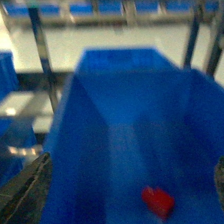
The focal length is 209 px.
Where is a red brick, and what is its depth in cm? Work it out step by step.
Pixel: (157, 200)
Edge pixels: (150, 210), (165, 191)
Span in the image = √((165 - 150)² + (210 - 191)²) = 24 px
Actual span ≈ 4.4 cm
Distance = focal length × actual span / span in the image = 209 × 4.4 / 24 = 38.3 cm
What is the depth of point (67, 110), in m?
0.403
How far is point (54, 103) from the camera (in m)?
1.008
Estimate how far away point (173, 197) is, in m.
0.411
